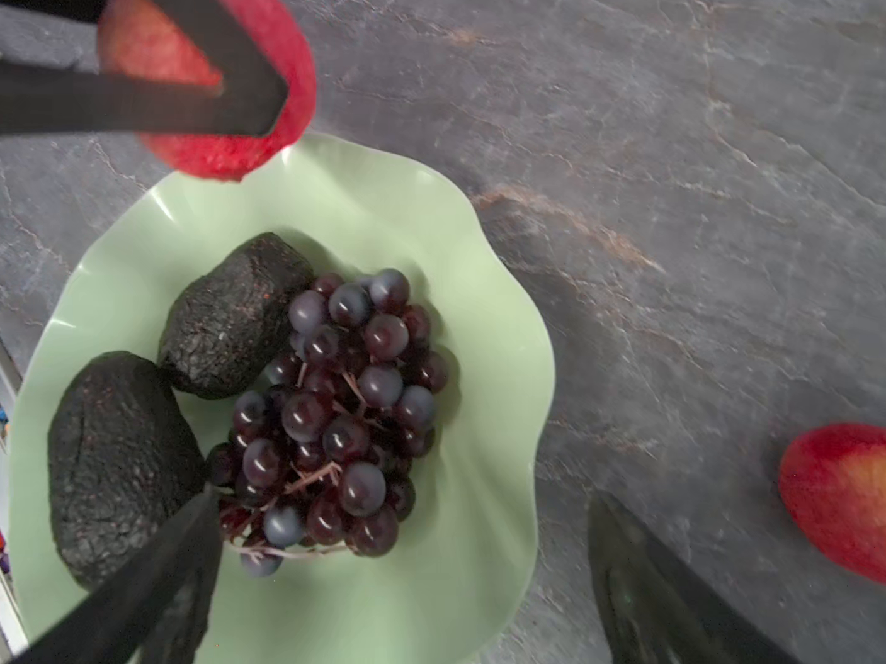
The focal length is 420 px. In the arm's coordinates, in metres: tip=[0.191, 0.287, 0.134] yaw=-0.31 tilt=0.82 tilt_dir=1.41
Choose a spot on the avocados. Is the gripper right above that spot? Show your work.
Avocados: pixel (122, 462)
Spot straight below the gripper: (430, 476)
Error right in the picture ~ -0.107 m
Error up in the picture ~ 0.008 m
Picture right, in the arm's axes = (cos(yaw), sin(yaw)) = (cos(-0.31), sin(-0.31)) = (0.952, -0.305)
Picture up, in the arm's axes = (-sin(yaw), cos(yaw)) = (0.305, 0.952)
Move = error right * picture right + error up * picture up = -0.107 * (0.952, -0.305) + 0.008 * (0.305, 0.952) = (-0.099, 0.040) m
Goal = tip + move = (0.191, 0.287) + (-0.099, 0.040) = (0.092, 0.327) m
Distance to move = sqrt((-0.099)**2 + 0.040**2) = 0.107 m
Lined up (within 0.02 m)? 0.107 >= 0.02, so no
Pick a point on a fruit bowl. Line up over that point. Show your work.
Fruit bowl: pixel (478, 566)
Spot straight below the gripper: (430, 476)
Error right in the picture ~ 0.018 m
Error up in the picture ~ -0.025 m
Picture right, in the arm's axes = (cos(yaw), sin(yaw)) = (cos(-0.31), sin(-0.31)) = (0.952, -0.305)
Picture up, in the arm's axes = (-sin(yaw), cos(yaw)) = (0.305, 0.952)
Move = error right * picture right + error up * picture up = 0.018 * (0.952, -0.305) + (-0.025) * (0.305, 0.952) = (0.010, -0.029) m
Goal = tip + move = (0.191, 0.287) + (0.010, -0.029) = (0.201, 0.258) m
Distance to move = sqrt(0.010**2 + (-0.029)**2) = 0.031 m
Already lined up (within 0.02 m)? 0.031 >= 0.02, so no
